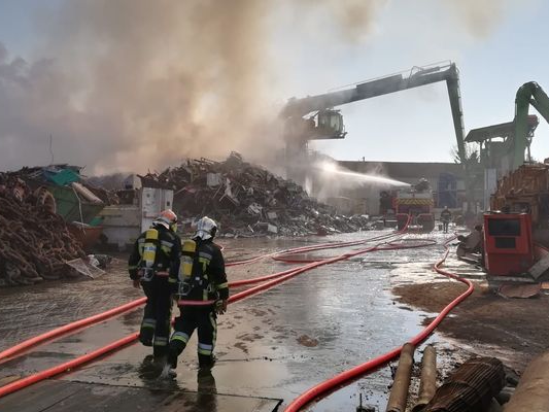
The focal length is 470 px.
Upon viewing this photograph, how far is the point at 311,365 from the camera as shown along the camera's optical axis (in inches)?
176

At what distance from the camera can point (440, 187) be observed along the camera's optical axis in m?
35.5

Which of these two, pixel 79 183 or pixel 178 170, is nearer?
pixel 79 183

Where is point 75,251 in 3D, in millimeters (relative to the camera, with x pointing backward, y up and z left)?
(-10199, -1006, 4362)

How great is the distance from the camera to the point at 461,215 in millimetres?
31516

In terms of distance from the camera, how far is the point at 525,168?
11124 mm

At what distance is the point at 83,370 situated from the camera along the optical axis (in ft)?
14.2

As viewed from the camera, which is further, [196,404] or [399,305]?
[399,305]

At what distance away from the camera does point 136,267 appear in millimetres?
4630

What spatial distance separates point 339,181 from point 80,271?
37.7 m

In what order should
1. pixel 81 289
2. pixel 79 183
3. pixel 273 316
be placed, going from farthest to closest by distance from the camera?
pixel 79 183
pixel 81 289
pixel 273 316

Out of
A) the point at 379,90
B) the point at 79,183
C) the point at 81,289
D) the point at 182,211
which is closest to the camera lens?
the point at 81,289

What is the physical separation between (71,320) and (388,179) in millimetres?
48181

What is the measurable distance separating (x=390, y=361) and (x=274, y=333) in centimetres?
158

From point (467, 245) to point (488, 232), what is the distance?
3.78 meters

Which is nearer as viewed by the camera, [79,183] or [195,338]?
[195,338]

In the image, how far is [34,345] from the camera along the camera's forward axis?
5.00 meters

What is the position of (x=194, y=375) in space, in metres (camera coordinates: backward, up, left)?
(-4.18, -1.51, 0.72)

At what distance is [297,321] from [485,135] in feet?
97.7

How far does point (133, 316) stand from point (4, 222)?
424cm

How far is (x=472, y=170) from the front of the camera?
32889 mm

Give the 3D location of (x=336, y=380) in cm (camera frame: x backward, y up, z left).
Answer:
(-387, -143, -51)

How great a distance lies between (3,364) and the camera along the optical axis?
4491 millimetres
